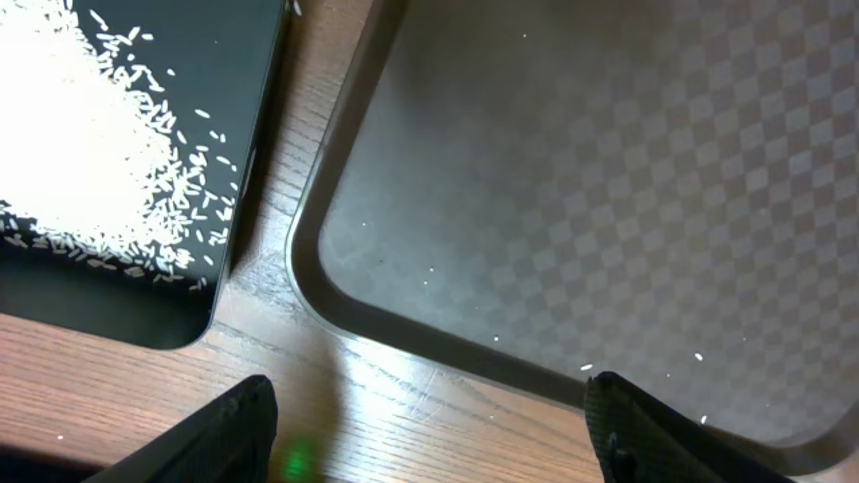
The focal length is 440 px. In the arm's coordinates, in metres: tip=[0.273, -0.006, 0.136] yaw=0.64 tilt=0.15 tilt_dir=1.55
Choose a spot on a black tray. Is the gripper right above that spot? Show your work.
Black tray: at (577, 216)
Going straight down, the gripper lands at: (405, 215)
Gap right in the image ≈ 0.094 m
Gap up in the image ≈ -0.001 m
Image right, in the arm's axes = (cos(yaw), sin(yaw)) = (cos(0.64), sin(0.64)) = (0.802, 0.597)
Image up, in the arm's axes = (-sin(yaw), cos(yaw)) = (-0.597, 0.802)
Move = gap right * image right + gap up * image up = 0.094 * (0.802, 0.597) + (-0.001) * (-0.597, 0.802) = (0.076, 0.055) m
Goal = tip + move = (0.273, -0.006) + (0.076, 0.055) = (0.349, 0.049) m
Distance to move = sqrt(0.076^2 + 0.055^2) = 0.094 m
Lined up (within 0.02 m)? 0.094 >= 0.02, so no
